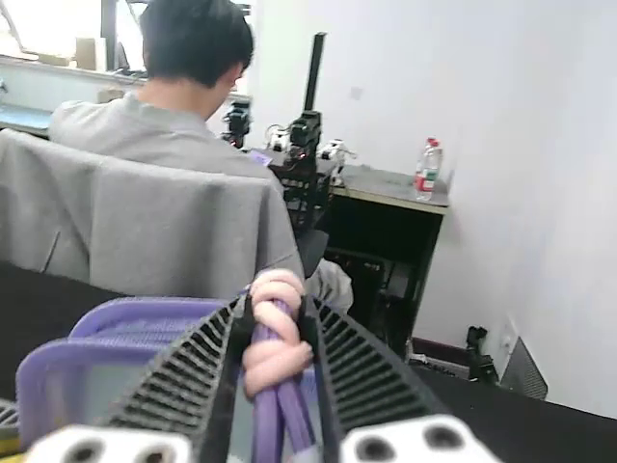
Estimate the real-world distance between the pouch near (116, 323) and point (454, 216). 5.4 feet
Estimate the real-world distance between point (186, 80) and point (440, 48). 4.2 feet
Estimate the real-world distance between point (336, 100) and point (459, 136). 1.7 feet
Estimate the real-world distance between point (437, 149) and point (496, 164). 0.7 feet
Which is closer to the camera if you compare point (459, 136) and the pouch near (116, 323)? The pouch near (116, 323)
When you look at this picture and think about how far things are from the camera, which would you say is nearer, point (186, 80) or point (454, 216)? Point (186, 80)
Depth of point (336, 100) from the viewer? 6.1 feet
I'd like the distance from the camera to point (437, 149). 5.3 feet
